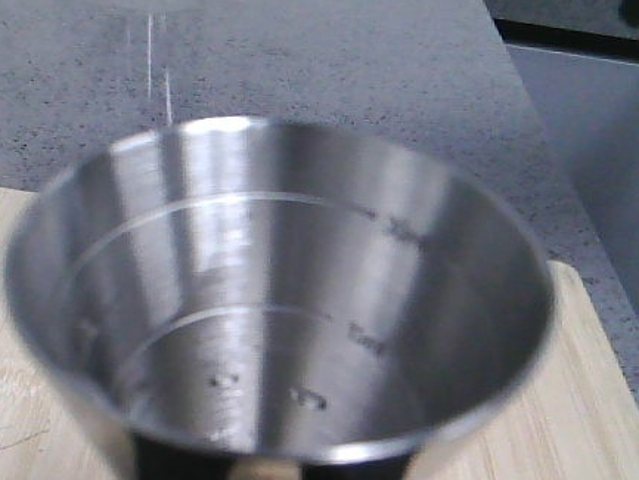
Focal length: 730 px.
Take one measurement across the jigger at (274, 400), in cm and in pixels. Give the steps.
Real span ≈ 3.9 cm
Edge pixels: (9, 304), (420, 454)
Apparent span = √((420 - 9)² + (454 - 304)²) = 438 px
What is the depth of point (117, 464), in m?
0.064
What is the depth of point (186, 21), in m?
0.508
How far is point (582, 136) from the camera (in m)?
0.786
